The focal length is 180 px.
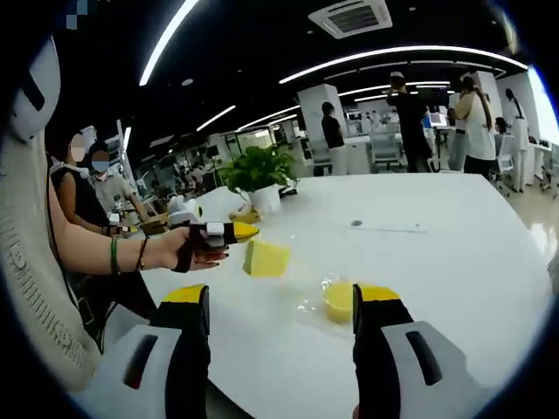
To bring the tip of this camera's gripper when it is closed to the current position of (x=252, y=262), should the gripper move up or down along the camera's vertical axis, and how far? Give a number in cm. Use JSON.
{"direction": "down", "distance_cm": 4.7}

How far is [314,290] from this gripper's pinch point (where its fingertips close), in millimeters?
300

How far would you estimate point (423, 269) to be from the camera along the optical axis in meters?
0.314

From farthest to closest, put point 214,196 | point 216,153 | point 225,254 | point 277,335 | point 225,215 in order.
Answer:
point 216,153 > point 214,196 > point 225,215 > point 225,254 > point 277,335

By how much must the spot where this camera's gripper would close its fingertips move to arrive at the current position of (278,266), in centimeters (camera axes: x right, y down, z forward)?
(-1.7, 6.2, 21.7)

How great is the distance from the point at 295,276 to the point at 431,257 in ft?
1.178

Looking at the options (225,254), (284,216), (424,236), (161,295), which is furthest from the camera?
(284,216)

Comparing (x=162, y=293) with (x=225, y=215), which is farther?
(x=225, y=215)

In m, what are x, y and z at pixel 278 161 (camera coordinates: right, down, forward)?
(-0.013, -0.204, 0.827)

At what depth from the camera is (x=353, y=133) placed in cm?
509.9

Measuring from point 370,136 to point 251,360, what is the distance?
341.7cm

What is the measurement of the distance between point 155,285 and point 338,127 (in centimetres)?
311.1

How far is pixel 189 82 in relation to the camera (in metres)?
2.591

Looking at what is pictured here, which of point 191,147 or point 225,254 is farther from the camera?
point 191,147

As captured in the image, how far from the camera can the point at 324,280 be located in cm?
40.5

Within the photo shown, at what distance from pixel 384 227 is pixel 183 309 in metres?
0.586

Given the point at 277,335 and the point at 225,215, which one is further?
the point at 225,215

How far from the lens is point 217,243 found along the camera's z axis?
13.32 inches

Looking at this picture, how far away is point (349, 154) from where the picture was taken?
301.2cm

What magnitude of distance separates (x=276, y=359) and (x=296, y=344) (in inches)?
1.85

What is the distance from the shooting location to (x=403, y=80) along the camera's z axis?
1719 millimetres

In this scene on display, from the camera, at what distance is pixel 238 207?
1128 millimetres

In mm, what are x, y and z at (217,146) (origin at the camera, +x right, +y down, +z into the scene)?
(-2104, -1987, 5597)

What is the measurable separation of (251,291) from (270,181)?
528mm

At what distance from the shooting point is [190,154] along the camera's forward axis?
528.1 centimetres

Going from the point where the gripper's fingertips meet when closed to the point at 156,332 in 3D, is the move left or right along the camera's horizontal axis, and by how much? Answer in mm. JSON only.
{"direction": "left", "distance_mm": 64}

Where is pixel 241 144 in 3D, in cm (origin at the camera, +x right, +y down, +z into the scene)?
(-124.8, -196.5, 552.3)
